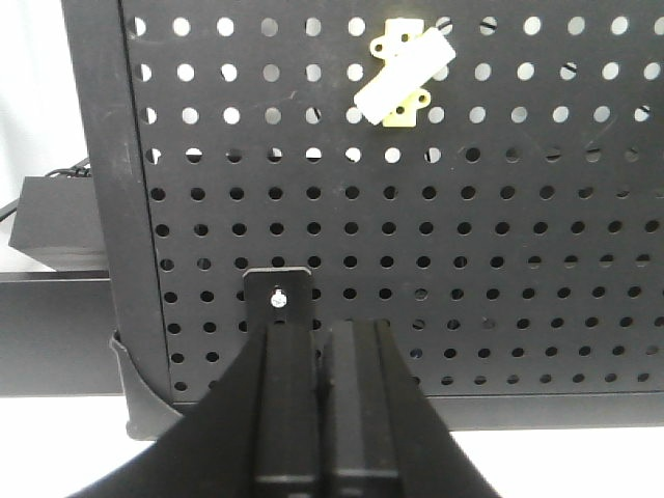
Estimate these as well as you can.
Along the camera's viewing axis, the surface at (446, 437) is 0.07 metres out.
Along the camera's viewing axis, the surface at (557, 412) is 0.25 metres out.
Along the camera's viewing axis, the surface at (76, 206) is 0.27 metres out.
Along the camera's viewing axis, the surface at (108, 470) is 0.26 metres out.
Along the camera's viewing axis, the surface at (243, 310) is 0.23 metres out.
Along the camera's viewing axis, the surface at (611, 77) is 0.19 metres out.
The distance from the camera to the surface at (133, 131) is 0.20 metres.
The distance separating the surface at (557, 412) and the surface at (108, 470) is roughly 0.22 metres.
